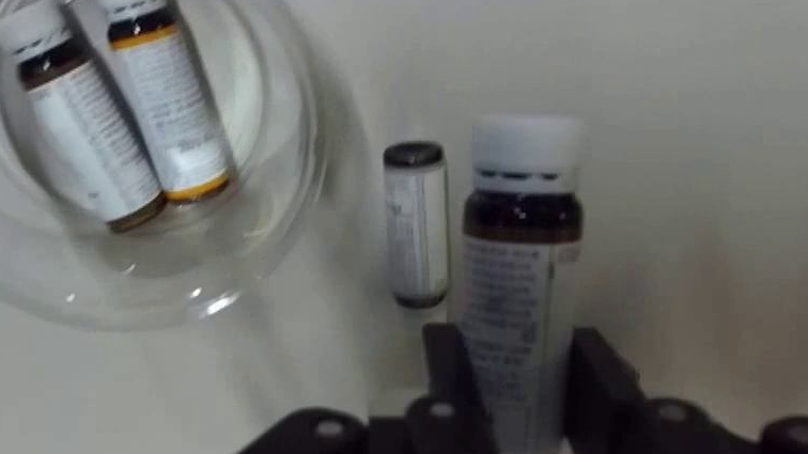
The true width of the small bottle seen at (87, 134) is 26 mm.
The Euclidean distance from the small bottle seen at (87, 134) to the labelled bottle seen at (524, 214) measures 170 mm.
